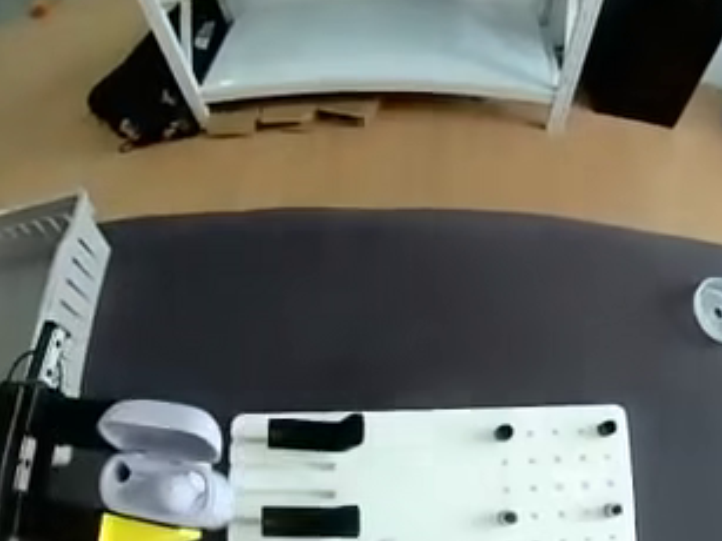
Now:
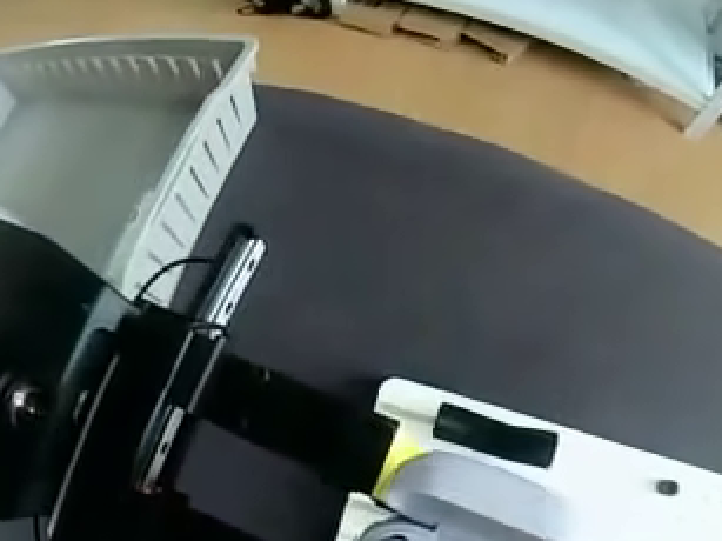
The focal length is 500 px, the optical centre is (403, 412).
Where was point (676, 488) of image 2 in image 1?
[511, 430]
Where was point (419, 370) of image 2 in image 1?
[264, 403]
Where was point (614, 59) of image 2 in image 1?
[459, 86]
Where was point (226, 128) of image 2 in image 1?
[84, 264]
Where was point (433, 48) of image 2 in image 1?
[296, 132]
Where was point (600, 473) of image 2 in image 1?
[423, 438]
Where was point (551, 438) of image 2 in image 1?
[358, 421]
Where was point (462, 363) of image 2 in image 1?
[299, 386]
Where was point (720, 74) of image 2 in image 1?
[561, 60]
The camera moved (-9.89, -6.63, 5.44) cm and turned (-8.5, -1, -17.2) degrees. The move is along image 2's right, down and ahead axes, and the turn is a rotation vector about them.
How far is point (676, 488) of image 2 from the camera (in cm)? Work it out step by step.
In image 1: (511, 430)
Lens distortion: too large to triangulate
Estimated depth ≈ 29.3 cm
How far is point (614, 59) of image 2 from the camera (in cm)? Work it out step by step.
In image 1: (459, 86)
Lens distortion: too large to triangulate
Estimated depth ≈ 100.9 cm
